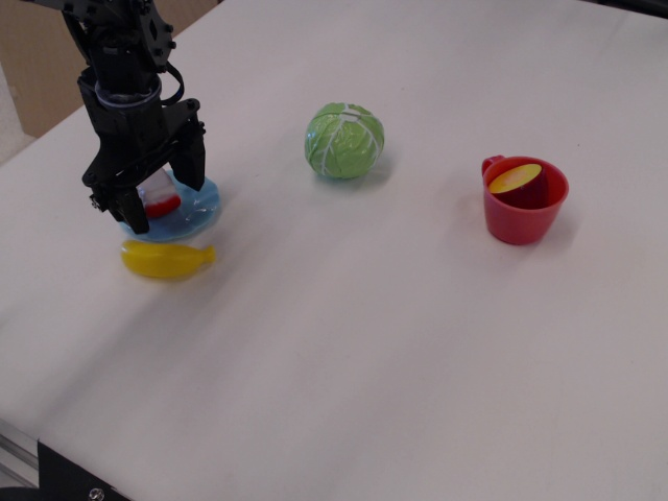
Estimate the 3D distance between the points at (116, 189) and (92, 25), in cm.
10.4
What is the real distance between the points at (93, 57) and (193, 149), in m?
0.11
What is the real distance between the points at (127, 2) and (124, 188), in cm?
12.7
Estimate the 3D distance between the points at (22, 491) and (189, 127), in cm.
27.6
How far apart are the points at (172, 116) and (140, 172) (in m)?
0.05
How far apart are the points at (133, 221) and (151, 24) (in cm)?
13.9
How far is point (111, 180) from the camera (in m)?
0.42
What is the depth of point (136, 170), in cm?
44.1
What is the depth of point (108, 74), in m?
0.38
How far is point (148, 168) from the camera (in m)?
0.45
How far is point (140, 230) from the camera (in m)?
0.46
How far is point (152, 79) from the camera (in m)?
0.40
